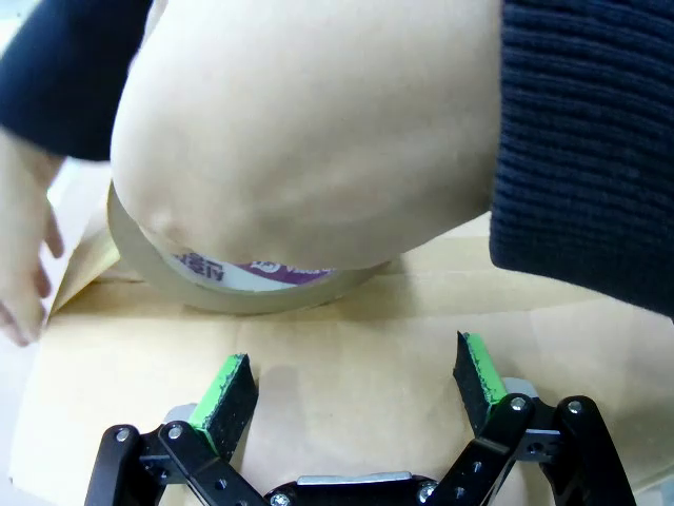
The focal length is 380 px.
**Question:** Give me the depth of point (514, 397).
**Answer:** about 9.1 cm

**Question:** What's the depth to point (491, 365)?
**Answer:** about 11.1 cm

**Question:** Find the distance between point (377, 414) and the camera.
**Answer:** about 13.7 cm

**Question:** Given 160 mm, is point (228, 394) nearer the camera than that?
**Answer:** yes

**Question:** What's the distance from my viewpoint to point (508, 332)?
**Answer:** about 15.5 cm

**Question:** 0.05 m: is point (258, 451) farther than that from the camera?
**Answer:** yes

